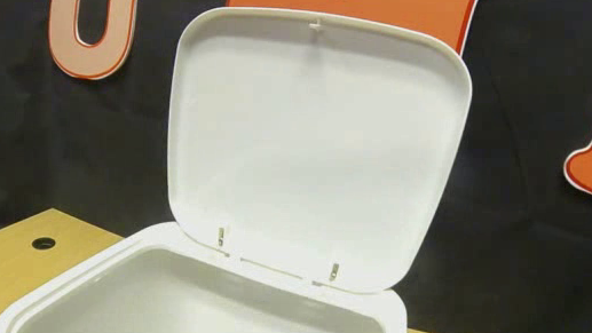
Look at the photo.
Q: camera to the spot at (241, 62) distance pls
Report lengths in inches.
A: 9.0
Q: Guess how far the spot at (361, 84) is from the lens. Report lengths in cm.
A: 21.1
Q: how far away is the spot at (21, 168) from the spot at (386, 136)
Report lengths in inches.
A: 33.1
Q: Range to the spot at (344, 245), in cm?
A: 24.3
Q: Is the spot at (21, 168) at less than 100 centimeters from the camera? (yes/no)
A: Yes
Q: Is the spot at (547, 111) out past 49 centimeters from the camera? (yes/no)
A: No
